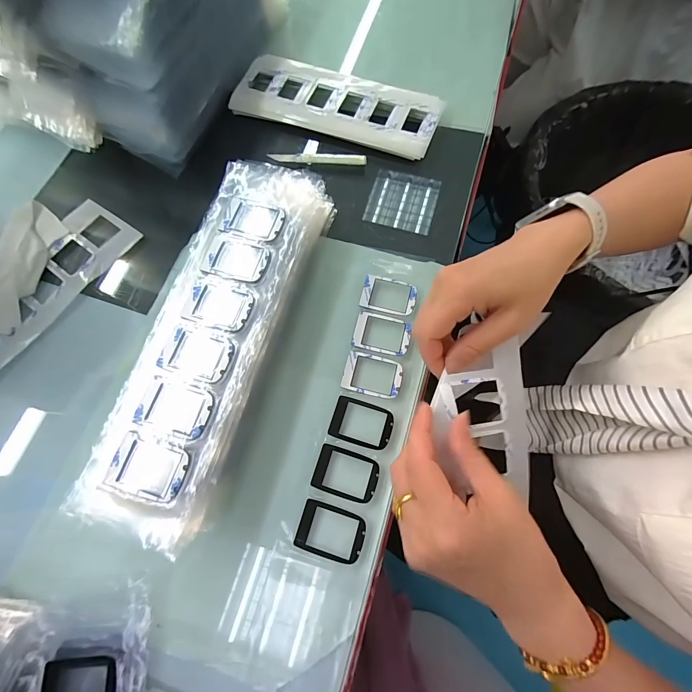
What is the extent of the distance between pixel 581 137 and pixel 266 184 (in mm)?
735

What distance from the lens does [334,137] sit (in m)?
0.389

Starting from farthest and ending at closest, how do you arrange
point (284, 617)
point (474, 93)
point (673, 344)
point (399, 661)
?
point (474, 93) → point (399, 661) → point (284, 617) → point (673, 344)

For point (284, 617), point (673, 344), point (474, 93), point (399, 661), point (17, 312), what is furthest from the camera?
point (474, 93)

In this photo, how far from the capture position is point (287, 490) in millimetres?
275

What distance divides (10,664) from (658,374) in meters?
0.475

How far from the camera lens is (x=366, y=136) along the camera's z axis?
1.240ft

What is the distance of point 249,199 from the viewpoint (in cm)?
29.7

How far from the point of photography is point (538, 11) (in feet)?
2.995

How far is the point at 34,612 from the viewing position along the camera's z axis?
254 mm

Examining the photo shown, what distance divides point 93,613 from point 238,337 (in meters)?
0.230

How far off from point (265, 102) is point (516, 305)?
36.9cm

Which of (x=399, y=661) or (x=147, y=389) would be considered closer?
(x=147, y=389)

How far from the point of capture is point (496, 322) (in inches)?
9.22

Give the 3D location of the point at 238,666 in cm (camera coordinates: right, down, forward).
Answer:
(-7.7, 22.9, 24.5)

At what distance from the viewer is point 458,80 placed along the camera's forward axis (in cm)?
59.8

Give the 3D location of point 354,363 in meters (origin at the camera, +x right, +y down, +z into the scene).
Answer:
(0.008, 0.016, 0.308)

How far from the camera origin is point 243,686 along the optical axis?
0.241 metres

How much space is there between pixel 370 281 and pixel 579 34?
835 millimetres

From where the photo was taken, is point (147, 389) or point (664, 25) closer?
point (147, 389)

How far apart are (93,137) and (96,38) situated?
0.105m

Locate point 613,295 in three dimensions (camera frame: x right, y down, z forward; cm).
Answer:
(43.3, -8.1, 55.5)

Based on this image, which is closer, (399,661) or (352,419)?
(352,419)
